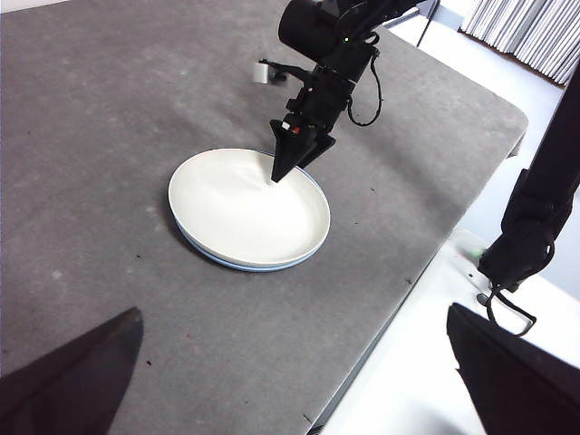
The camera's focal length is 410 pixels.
* **TCP approach offset of the white plate at 252,221:** 0.38 m.
* **sideways offset of the white plate at 252,221 from fingertips:** Left 0.06 m.
